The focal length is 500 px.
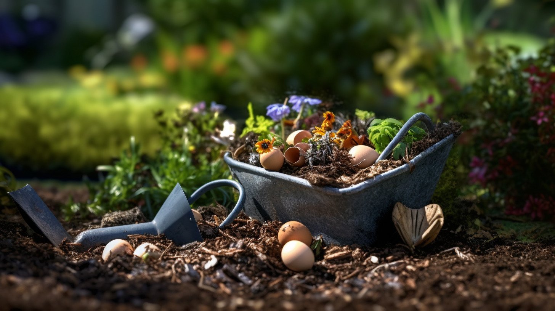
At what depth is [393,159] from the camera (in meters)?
2.57

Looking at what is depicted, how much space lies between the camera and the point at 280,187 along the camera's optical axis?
8.46 ft

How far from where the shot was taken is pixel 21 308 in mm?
1661

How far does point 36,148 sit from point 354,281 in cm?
448

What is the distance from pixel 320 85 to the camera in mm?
6059

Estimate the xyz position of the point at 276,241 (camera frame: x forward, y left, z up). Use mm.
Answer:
(2514, 7, -429)

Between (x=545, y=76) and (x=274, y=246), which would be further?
(x=545, y=76)

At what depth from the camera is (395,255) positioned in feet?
7.91

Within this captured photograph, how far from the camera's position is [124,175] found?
11.9ft

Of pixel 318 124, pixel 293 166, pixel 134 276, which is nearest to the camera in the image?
pixel 134 276

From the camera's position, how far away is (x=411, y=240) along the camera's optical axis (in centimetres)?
245

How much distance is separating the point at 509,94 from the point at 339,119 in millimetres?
1433

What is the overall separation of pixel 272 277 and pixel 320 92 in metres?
1.66

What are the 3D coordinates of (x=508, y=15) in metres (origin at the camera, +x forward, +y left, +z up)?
(7.80, -3.60, 2.19)

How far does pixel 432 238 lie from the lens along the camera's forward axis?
2.50 meters

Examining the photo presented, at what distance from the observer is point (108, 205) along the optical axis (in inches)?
137

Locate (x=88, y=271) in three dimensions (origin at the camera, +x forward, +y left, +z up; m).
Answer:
(2.20, 0.83, -0.51)

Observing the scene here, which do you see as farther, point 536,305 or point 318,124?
point 318,124

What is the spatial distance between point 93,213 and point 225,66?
3.92m

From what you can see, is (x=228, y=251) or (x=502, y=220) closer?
(x=228, y=251)

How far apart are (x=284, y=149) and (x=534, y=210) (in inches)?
68.7

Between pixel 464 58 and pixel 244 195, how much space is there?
382 centimetres

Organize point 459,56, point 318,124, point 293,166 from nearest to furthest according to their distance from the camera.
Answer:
point 293,166
point 318,124
point 459,56
